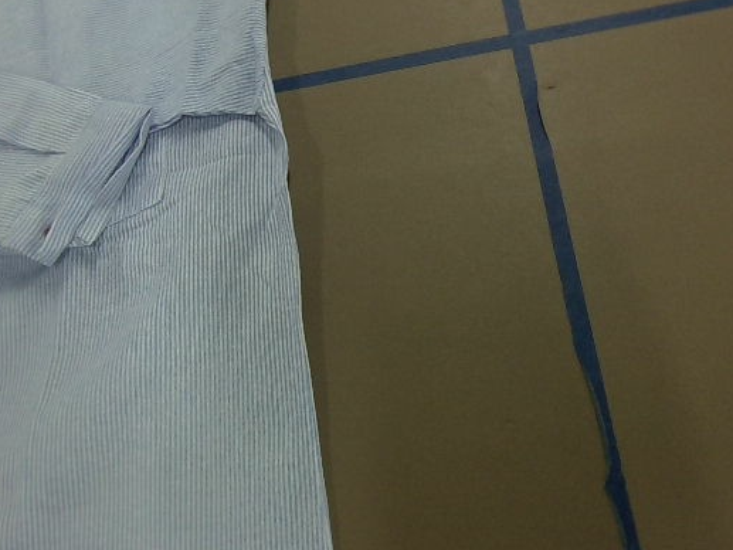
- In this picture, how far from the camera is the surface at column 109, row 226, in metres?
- 0.392 metres
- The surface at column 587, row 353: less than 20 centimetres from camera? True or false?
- false
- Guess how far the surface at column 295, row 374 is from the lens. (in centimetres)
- 33.8 centimetres
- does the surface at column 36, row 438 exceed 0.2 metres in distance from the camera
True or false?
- true
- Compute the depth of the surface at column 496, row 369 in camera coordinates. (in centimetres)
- 32.4 centimetres
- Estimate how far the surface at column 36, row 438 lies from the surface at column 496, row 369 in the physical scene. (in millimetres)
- 243 millimetres
